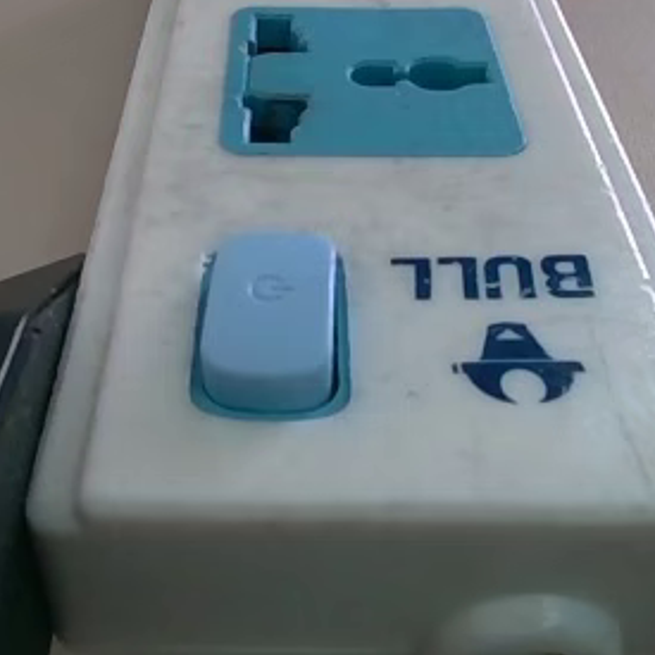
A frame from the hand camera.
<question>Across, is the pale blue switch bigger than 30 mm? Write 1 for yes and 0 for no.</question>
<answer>0</answer>
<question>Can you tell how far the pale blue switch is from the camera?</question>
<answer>Approx. 75 mm.</answer>
